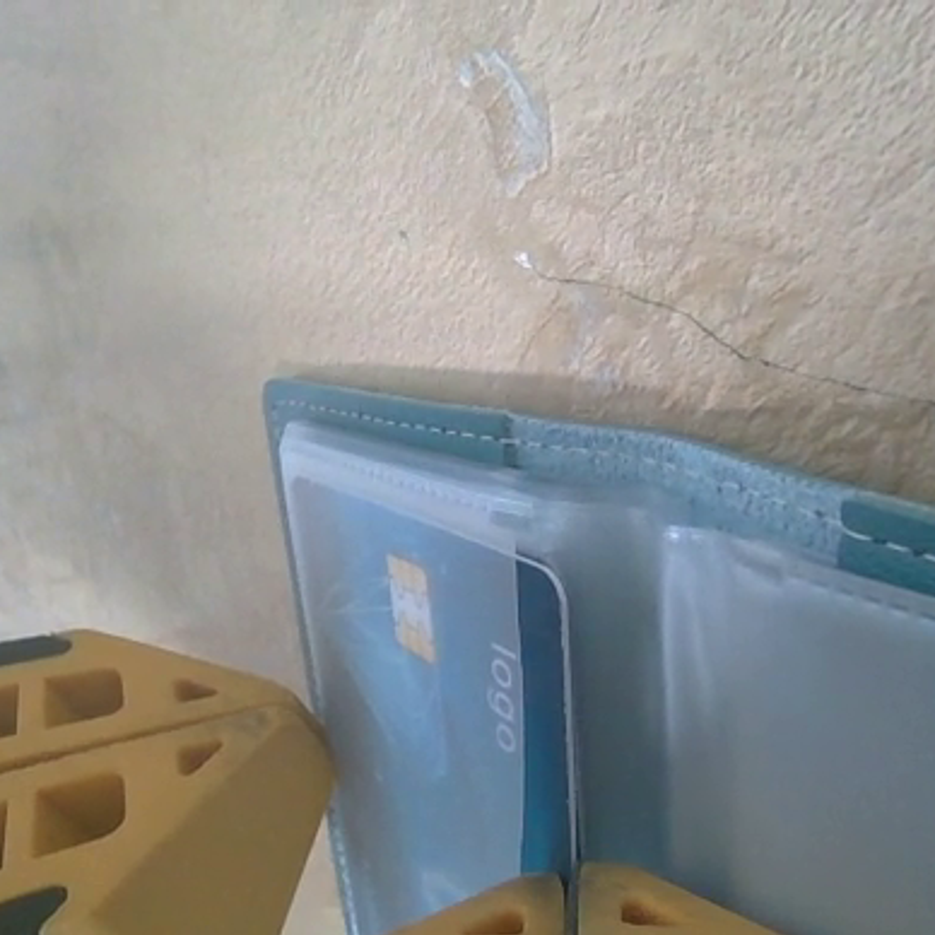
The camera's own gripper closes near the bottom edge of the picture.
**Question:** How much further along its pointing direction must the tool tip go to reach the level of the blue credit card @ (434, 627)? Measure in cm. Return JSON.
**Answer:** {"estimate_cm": 2}

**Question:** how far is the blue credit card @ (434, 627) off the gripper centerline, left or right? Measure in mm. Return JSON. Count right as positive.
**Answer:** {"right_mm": -15}

